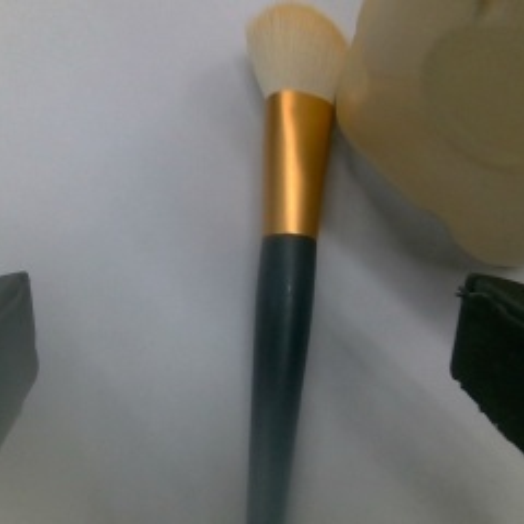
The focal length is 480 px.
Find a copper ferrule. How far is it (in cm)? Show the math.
Location: (298, 114)
Endpoints: (264, 162), (323, 166)
Size in pixels = √((323 - 264)² + (166 - 162)²) = 59 px
Actual size ≈ 1.8 cm
Depth = focal length · actual size / size in pixels = 480 · 1.8 / 59 = 14.6 cm
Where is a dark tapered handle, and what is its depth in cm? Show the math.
Location: (289, 249)
Endpoints: (254, 377), (302, 381)
Size in pixels = √((302 - 254)² + (381 - 377)²) = 48 px
Actual size ≈ 1.4 cm
Depth = focal length · actual size / size in pixels = 480 · 1.4 / 48 = 14.0 cm
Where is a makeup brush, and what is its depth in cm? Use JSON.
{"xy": [295, 42], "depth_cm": 14.6}
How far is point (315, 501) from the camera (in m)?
0.136
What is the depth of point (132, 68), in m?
0.175
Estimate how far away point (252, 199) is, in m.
0.159
